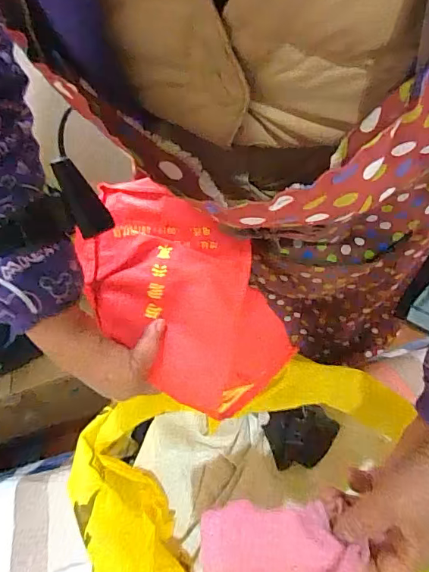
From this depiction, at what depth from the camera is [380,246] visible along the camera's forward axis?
0.413 m

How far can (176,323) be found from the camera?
15.52 inches

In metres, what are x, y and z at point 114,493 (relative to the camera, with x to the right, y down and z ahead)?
(-0.091, 0.188, 0.457)

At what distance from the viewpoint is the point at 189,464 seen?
0.469 m

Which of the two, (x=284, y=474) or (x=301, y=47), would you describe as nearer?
(x=301, y=47)

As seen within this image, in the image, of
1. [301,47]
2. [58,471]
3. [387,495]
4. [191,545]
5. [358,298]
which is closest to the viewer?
[301,47]

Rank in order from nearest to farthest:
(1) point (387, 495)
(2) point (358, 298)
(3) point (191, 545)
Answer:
(1) point (387, 495) → (3) point (191, 545) → (2) point (358, 298)

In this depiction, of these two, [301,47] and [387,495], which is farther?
[387,495]

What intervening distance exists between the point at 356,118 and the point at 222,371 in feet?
0.824

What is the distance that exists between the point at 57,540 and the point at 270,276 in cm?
40.6

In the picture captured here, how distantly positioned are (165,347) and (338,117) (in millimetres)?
268

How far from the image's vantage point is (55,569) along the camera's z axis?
57.4cm

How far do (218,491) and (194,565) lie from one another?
0.207 ft

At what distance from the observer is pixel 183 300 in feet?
1.297

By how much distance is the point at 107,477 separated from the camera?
1.532ft

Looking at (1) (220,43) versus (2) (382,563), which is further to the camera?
(2) (382,563)

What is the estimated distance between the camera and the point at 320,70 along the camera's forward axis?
0.149m

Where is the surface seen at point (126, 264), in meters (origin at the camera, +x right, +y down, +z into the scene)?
(-0.078, -0.024, 0.413)

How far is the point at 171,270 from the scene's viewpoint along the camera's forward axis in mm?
401

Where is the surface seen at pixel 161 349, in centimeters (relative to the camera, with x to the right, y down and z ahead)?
(-4.3, 5.0, 39.3)

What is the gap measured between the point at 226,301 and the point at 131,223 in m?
0.117

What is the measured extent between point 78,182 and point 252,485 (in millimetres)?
341

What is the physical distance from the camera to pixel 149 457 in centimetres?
46.9
